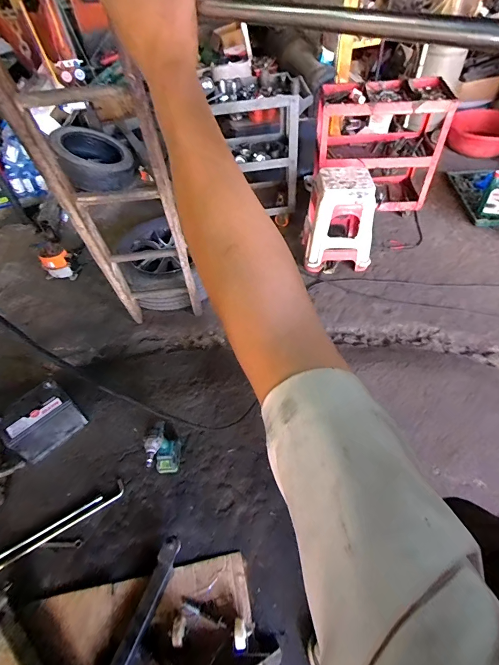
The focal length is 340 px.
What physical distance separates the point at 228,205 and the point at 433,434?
60.67 inches

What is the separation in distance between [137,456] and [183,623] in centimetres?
69.3

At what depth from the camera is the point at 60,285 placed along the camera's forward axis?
2.453m

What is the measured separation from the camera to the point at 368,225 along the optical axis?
7.008 feet

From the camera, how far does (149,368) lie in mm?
1835

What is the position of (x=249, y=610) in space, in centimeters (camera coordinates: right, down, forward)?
(0.1, 88.9, 110.0)

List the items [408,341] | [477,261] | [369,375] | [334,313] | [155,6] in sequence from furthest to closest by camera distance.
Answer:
[477,261] → [334,313] → [408,341] → [369,375] → [155,6]

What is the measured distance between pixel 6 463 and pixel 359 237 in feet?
7.444

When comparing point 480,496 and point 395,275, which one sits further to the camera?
point 395,275

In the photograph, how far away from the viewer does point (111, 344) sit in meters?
2.178

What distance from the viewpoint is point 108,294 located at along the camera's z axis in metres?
2.478

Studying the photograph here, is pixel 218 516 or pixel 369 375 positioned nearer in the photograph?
pixel 218 516

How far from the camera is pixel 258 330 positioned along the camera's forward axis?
0.203m

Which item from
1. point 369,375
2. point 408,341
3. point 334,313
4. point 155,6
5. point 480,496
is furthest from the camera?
point 334,313

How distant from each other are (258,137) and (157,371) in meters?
1.915

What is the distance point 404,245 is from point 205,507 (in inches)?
85.66

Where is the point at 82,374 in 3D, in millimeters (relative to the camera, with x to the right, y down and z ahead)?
(-958, 239, 1980)

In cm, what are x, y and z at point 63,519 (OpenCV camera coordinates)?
(-74.4, 74.6, 137.4)

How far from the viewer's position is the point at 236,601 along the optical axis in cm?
110.8

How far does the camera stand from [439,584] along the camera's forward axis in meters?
0.135

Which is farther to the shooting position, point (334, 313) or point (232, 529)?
point (334, 313)

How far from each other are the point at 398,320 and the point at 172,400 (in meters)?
1.374

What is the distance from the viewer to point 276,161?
2267 mm
